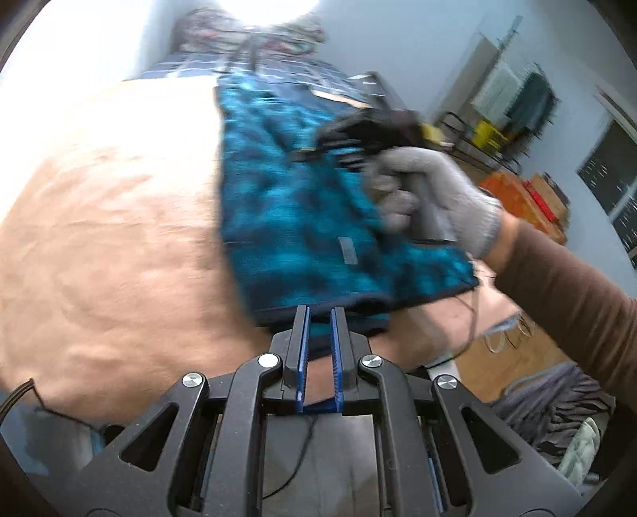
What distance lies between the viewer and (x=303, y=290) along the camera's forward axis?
20.4 cm

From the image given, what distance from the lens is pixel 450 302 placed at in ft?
1.012

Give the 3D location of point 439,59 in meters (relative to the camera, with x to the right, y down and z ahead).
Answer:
(1.220, -1.934, 1.654)

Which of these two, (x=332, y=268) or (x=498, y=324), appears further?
(x=498, y=324)

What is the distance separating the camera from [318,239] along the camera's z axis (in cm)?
24.2

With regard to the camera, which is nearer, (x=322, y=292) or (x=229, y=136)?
(x=322, y=292)

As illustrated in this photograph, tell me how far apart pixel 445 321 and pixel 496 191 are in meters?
2.065

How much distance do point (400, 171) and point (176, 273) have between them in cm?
22.5

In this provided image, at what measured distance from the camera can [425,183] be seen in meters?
0.194

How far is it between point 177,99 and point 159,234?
400mm

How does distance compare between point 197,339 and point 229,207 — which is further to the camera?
point 229,207

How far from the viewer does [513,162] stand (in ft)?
8.502

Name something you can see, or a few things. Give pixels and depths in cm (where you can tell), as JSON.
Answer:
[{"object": "striped cloth", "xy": [557, 401]}, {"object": "tan-covered bed", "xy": [112, 246], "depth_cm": 18.9}]

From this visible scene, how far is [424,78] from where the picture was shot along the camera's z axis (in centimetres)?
184.3

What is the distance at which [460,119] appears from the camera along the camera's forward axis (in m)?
1.829

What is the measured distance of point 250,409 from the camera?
0.185 feet

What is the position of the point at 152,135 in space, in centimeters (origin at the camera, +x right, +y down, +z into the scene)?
(-27.0, -19.5, 30.6)

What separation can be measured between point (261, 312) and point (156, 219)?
0.533 feet
